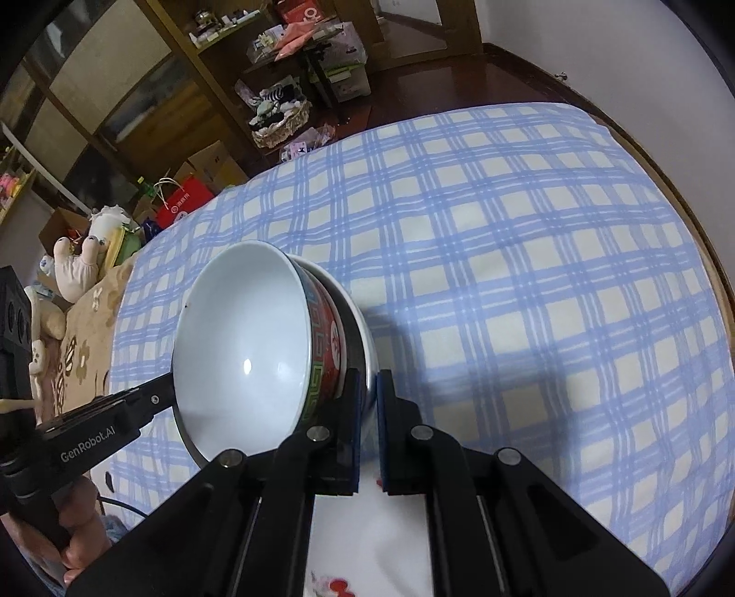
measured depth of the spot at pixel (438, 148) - 283 mm
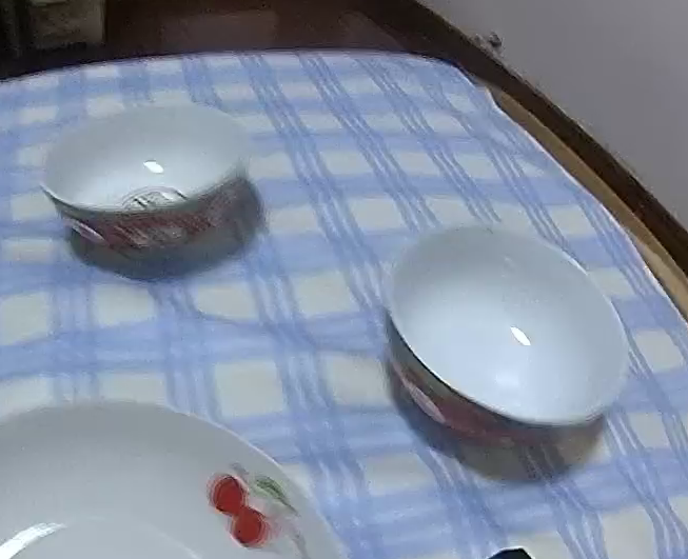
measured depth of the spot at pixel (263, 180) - 399 mm
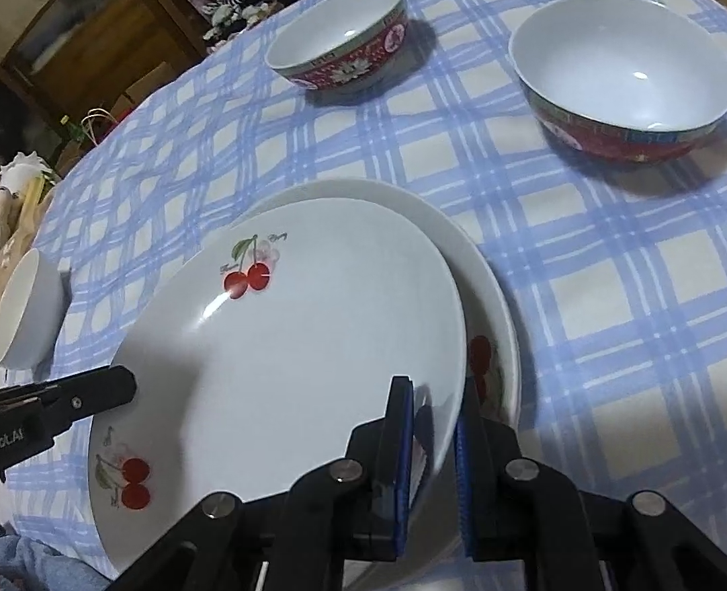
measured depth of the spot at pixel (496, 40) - 237 mm
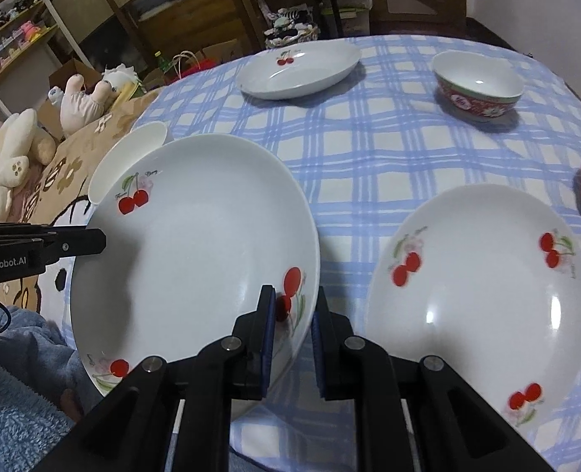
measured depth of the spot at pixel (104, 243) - 164 mm
